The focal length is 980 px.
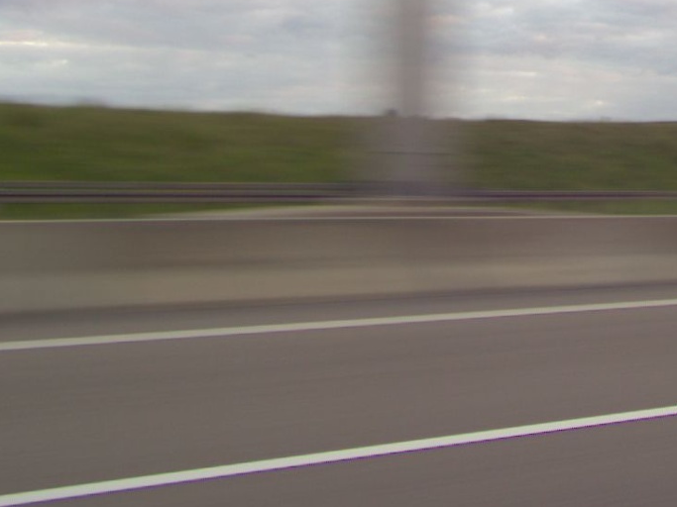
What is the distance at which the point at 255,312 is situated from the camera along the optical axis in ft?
31.1

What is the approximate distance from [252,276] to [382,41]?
309cm

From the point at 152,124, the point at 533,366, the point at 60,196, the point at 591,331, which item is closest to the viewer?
the point at 533,366

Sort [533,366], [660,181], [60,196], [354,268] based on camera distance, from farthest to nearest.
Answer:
[660,181] → [60,196] → [354,268] → [533,366]

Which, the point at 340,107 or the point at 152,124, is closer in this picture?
the point at 152,124

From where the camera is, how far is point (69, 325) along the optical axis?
9054 millimetres

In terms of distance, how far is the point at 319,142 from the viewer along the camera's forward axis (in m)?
34.9

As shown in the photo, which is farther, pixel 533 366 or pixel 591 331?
pixel 591 331

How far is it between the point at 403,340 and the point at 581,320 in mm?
1940

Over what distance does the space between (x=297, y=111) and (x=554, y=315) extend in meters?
28.2

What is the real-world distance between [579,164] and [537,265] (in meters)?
27.1

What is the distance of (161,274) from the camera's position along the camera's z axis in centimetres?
972

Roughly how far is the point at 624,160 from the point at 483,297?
1164 inches

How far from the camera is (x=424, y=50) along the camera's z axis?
37.1 feet

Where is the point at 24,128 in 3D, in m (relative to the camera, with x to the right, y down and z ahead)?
(-9.14, -3.72, 32.58)

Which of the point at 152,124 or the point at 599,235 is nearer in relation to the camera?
the point at 599,235

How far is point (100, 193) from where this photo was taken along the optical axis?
27.0m

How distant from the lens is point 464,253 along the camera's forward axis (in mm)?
10629

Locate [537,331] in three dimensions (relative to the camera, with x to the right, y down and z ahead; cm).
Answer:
(169, 66, 832)

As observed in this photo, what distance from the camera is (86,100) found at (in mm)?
34540

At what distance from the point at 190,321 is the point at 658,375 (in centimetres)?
422

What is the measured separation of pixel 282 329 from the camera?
870 centimetres

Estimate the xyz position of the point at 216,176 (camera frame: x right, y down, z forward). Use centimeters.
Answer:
(-360, -233, 3224)
